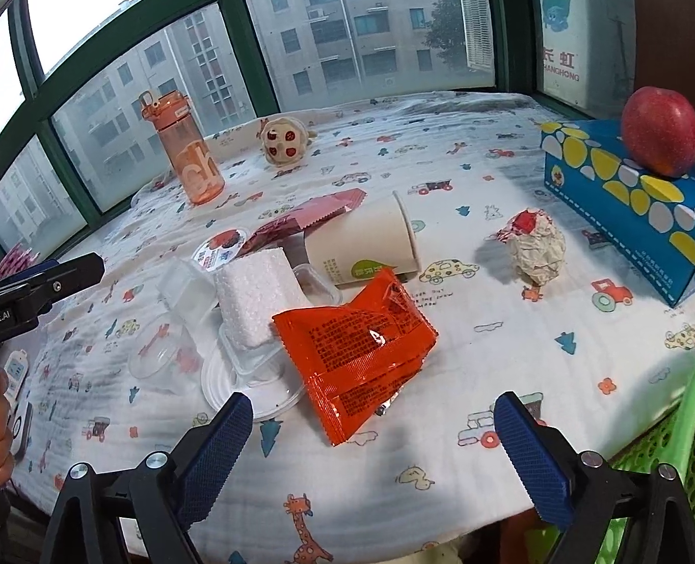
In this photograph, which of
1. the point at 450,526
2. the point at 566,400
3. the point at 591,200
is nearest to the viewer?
the point at 450,526

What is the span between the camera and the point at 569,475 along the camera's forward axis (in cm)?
5.3

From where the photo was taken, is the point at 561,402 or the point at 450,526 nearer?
the point at 450,526

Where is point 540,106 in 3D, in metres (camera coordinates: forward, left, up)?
(0.549, -0.438, 0.429)

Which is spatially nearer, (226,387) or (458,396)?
(458,396)

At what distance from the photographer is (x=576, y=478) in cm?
5.2

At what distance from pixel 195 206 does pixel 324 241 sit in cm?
39.3

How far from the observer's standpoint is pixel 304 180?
45.3 cm

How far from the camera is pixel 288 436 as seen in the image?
185 millimetres

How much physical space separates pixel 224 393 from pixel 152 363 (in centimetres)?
11.9

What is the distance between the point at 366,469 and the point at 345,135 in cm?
57.9

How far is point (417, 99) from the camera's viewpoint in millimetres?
632

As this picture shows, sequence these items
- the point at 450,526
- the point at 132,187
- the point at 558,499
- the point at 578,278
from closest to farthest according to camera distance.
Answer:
the point at 558,499
the point at 450,526
the point at 578,278
the point at 132,187

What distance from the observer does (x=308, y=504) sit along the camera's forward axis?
5.86 inches

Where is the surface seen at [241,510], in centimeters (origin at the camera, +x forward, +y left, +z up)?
(15.2, 7.1, -14.2)

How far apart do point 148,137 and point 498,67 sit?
0.917 meters

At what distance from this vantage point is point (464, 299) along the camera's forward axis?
23.2 cm

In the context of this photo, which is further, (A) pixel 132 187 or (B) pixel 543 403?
(A) pixel 132 187

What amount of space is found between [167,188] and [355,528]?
30.85 inches

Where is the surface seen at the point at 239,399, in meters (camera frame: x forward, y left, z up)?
(0.102, 0.040, -0.041)

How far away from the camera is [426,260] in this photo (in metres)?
0.274

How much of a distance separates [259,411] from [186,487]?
149 millimetres

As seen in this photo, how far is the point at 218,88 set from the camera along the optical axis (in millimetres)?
597
